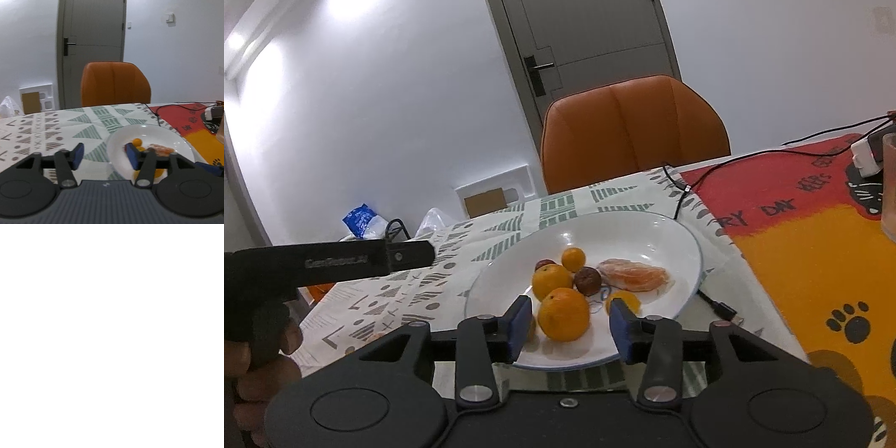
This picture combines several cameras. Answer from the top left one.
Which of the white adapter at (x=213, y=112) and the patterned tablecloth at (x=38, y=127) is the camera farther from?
white adapter
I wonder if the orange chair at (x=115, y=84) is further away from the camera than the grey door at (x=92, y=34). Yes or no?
no
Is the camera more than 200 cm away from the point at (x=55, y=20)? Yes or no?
no
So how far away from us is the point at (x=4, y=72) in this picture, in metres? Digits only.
1.130
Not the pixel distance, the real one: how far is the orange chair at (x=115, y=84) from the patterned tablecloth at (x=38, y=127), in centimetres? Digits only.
56.0
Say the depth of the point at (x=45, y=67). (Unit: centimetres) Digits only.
135.3
